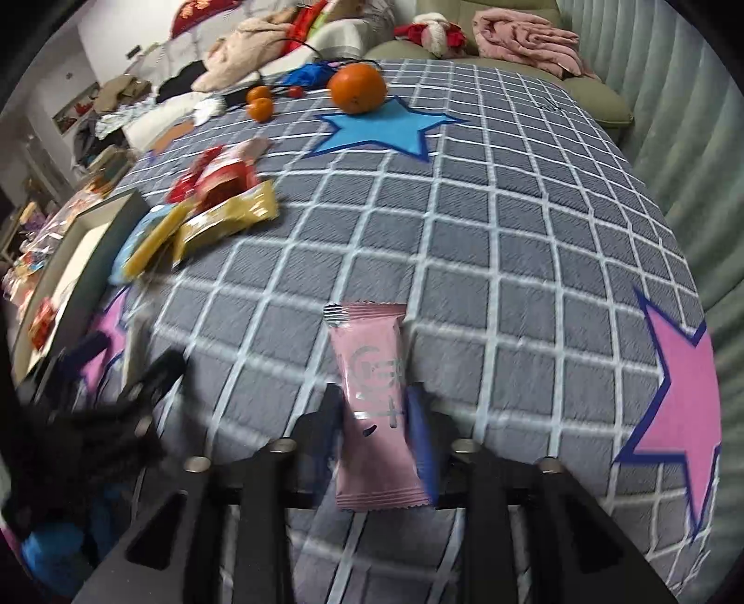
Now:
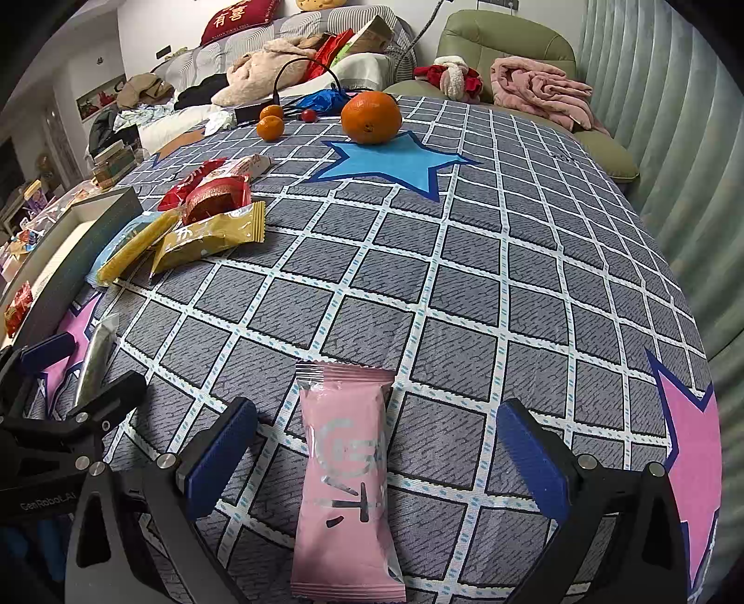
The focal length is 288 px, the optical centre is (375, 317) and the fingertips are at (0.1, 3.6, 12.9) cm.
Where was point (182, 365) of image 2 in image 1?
[220, 333]
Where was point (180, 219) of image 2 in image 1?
[194, 207]
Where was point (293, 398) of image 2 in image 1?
[321, 343]
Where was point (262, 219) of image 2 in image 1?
[272, 196]
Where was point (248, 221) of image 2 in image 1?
[258, 201]
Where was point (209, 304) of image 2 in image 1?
[235, 278]
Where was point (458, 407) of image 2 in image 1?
[461, 335]
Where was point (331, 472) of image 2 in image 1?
[363, 389]
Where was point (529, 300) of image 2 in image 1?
[517, 244]
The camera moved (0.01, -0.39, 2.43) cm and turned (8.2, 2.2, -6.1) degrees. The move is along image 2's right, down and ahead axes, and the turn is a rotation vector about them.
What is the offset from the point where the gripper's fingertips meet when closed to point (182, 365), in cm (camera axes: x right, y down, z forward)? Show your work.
Same point in image 1: (220, 333)
Lens distortion: too large to triangulate
Estimated depth ≈ 12.2 cm
Right of the camera ≈ -9.9 cm
Down from the camera ≈ 2.4 cm
From the fingertips = (right, down, depth) - fingertips = (-9.9, 2.4, 12.2) - (0.1, 3.6, 12.9) = (-10.0, -1.2, -0.7) cm
Is that point where the fingertips would close? no
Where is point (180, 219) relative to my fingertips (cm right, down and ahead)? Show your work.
Same point in image 1: (194, 207)
Lens distortion: too large to triangulate
Estimated depth ≈ 17.0 cm
Right of the camera ≈ -14.6 cm
Down from the camera ≈ -7.4 cm
From the fingertips = (right, down, depth) - fingertips = (-14.6, -7.4, 17.0) - (0.1, 3.6, 12.9) = (-14.7, -11.0, 4.1) cm
Is that point where the fingertips would close? no
